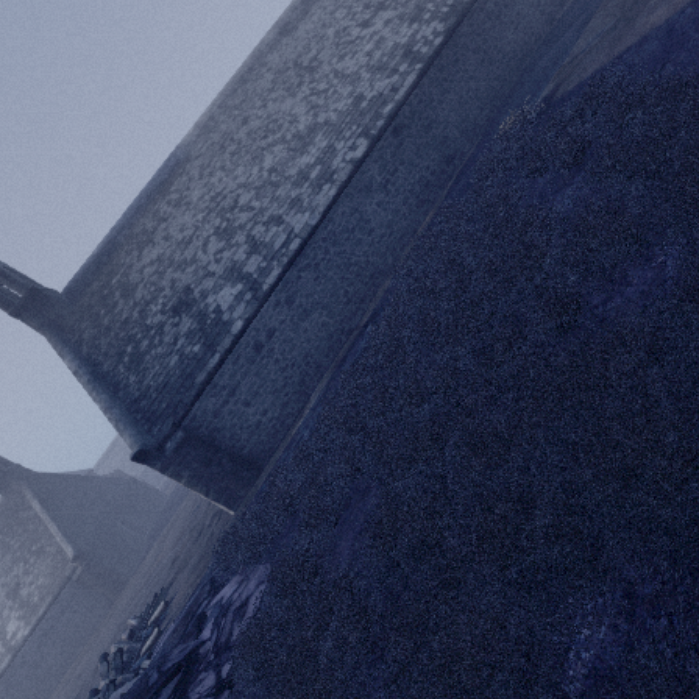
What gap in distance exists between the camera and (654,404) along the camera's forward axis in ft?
10.1

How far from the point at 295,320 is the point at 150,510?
1206 inches

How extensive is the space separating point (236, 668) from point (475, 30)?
18.6 metres

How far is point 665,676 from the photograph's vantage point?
2441 mm

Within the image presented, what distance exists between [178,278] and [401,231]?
7697mm

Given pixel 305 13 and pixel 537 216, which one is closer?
pixel 537 216

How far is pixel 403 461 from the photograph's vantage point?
233 inches

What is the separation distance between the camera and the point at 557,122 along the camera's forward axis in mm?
8652

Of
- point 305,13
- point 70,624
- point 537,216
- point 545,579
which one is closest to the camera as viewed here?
point 545,579

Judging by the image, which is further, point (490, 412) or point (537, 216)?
point (537, 216)

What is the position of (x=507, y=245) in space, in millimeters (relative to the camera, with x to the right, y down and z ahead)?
(2250, -1481, 6763)

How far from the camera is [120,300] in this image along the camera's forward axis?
18466 millimetres

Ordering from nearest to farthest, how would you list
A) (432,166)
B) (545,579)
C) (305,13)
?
(545,579) < (432,166) < (305,13)

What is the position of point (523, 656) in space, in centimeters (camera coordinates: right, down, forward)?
(116, 201, 336)

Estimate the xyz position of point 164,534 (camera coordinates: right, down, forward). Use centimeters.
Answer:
(-979, 983, 2921)

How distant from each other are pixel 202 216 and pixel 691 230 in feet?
55.5

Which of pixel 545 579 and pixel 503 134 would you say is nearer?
pixel 545 579

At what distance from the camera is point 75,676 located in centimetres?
2616

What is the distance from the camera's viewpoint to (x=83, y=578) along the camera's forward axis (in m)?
30.2

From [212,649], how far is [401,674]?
21.1 ft

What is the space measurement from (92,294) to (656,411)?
2009 cm

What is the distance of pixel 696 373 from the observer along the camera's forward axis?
2971mm

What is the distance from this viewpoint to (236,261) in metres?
16.4
